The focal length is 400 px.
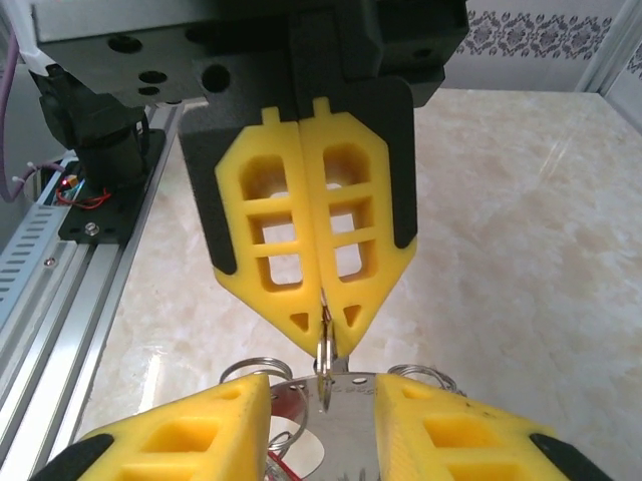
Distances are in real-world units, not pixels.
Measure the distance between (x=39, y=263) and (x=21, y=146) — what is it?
206mm

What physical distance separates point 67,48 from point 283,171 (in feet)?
0.168

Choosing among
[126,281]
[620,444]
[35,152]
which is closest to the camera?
[620,444]

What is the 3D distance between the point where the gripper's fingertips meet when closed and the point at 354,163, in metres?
0.056

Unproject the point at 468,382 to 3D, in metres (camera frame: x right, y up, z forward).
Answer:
(0.125, -0.116, 0.331)

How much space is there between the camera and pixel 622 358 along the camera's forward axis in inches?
13.89

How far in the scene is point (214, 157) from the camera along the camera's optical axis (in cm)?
8.9

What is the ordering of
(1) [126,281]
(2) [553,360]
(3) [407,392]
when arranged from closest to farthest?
(3) [407,392] → (2) [553,360] → (1) [126,281]

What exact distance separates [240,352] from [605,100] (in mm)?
742

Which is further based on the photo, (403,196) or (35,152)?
(35,152)

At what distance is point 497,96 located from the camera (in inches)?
26.18

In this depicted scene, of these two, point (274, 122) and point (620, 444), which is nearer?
point (274, 122)

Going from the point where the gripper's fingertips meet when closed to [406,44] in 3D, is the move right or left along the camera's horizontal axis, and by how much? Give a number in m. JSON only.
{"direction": "right", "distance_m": 0.023}

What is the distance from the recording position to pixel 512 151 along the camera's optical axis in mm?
559

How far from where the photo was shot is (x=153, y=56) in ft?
0.291

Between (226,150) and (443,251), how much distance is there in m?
0.373

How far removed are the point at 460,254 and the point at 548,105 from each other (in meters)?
0.408

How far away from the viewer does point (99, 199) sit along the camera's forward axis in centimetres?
43.4

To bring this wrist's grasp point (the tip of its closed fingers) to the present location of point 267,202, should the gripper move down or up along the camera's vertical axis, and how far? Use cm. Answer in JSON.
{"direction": "up", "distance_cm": 4.5}

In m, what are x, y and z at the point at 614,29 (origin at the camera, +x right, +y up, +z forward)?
(0.503, 0.370, 0.671)

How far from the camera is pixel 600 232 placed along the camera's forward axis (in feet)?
1.508

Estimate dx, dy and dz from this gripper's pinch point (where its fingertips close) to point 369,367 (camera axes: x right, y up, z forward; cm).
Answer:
(4.1, -6.9, 24.2)

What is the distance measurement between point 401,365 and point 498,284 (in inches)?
5.71

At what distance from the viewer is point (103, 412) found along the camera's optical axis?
0.298m

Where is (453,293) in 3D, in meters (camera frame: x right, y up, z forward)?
(0.132, -0.048, 0.391)

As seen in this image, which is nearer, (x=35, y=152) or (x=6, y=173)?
(x=6, y=173)

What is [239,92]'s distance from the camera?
8.7 cm
